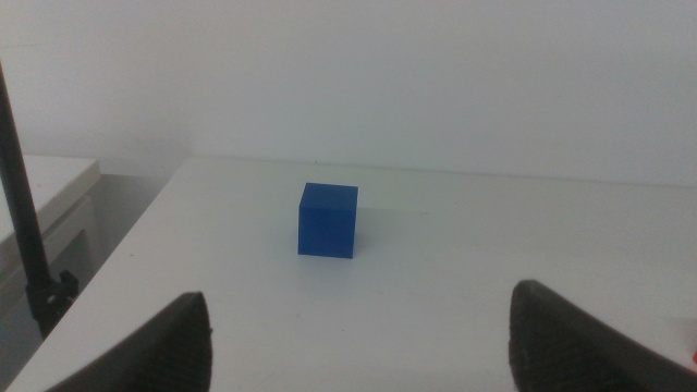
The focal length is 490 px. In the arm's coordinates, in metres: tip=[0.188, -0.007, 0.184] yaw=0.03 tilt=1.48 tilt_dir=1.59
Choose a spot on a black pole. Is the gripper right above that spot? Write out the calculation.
Black pole: at (24, 219)
Going straight down, the gripper lands: below the picture
Error right in the picture ≈ -0.272 m
Error up in the picture ≈ 0.289 m
Picture right, in the arm's axes = (cos(yaw), sin(yaw)) = (cos(0.03), sin(0.03)) = (1.000, 0.030)
Picture up, in the arm's axes = (-sin(yaw), cos(yaw)) = (-0.030, 1.000)
Move = error right · picture right + error up · picture up = -0.272 · (1.000, 0.030) + 0.289 · (-0.030, 1.000) = (-0.281, 0.281) m
Target = tip + move = (0.188, -0.007) + (-0.281, 0.281) = (-0.093, 0.274) m
Distance to move = √((-0.281)² + 0.281²) = 0.397 m
Lined up (within 0.02 m)? 0.397 ≥ 0.02, so no
